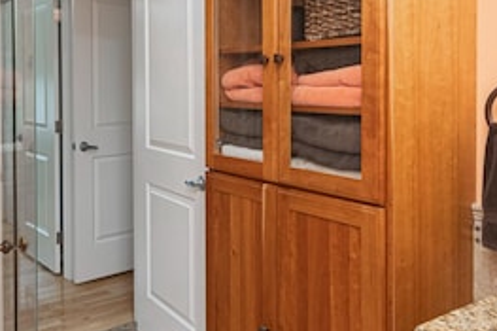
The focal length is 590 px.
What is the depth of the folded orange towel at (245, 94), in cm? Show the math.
Endpoints: (224, 95), (263, 95)
Actual span ~ 13.1 cm
Apparent span = 263 - 224 = 39 px
Depth = focal length * actual span / apparent span = 590 * 13.1 / 39 = 198.2 cm
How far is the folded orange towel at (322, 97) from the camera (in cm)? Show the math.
Endpoints: (291, 94), (361, 98)
Actual span ~ 19.5 cm
Apparent span = sqrt((361 - 291)**2 + (98 - 94)**2) = 70 px
Depth = focal length * actual span / apparent span = 590 * 19.5 / 70 = 164.4 cm
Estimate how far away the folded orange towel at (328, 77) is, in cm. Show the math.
Endpoints: (296, 77), (361, 77)
Actual span ~ 17.9 cm
Apparent span = 361 - 296 = 65 px
Depth = focal length * actual span / apparent span = 590 * 17.9 / 65 = 162.5 cm
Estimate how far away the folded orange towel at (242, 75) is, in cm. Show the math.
Endpoints: (221, 79), (263, 74)
Actual span ~ 14.3 cm
Apparent span = sqrt((263 - 221)**2 + (79 - 74)**2) = 42 px
Depth = focal length * actual span / apparent span = 590 * 14.3 / 42 = 200.9 cm
